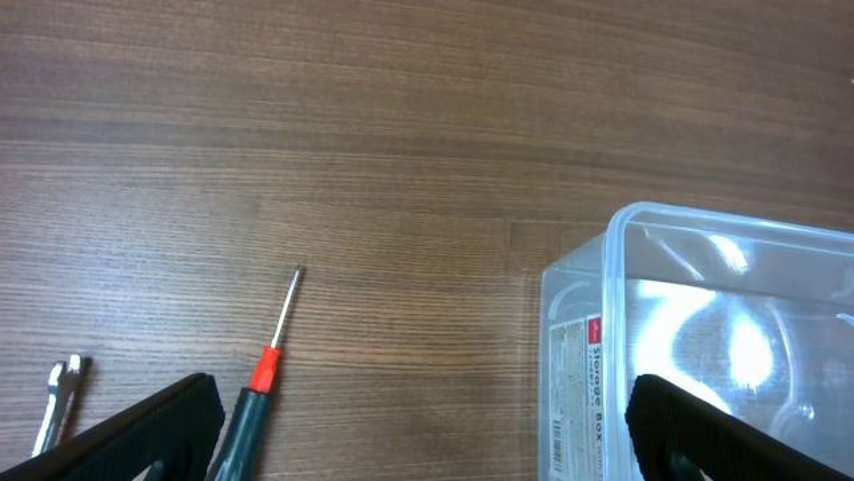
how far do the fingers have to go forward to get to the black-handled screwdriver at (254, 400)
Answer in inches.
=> The forward offset of the black-handled screwdriver at (254, 400) from the gripper's fingertips along the gripper's pointing direction is 3.7 inches.
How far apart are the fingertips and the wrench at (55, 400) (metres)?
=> Straight-line range from the fingertips to the wrench at (55, 400): 0.229 metres.
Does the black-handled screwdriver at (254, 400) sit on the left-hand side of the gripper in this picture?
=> Yes.
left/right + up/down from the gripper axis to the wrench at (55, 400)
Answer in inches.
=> To line the gripper up with the wrench at (55, 400) in its own frame, it should move 7.4 inches to the left and 3.8 inches down.
